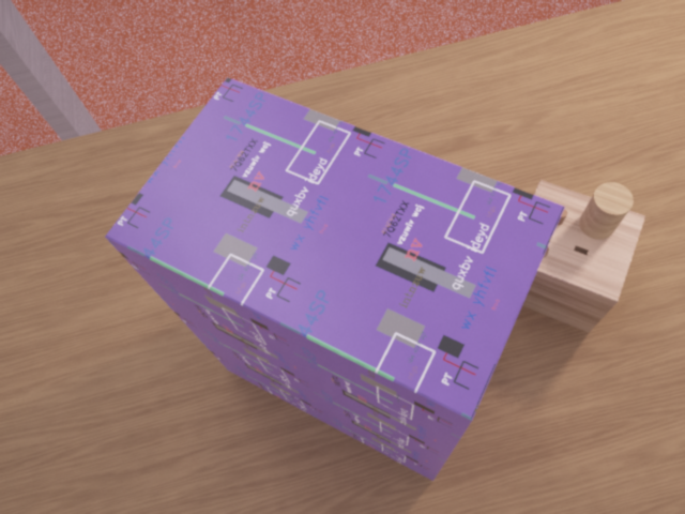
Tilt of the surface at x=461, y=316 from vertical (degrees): 90
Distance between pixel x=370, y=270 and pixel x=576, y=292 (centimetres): 25
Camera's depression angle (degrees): 64
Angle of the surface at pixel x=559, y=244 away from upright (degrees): 90
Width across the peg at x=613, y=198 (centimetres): 3
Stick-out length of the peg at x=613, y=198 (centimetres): 4
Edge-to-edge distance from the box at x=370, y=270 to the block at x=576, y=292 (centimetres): 5
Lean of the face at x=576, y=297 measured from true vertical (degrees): 0
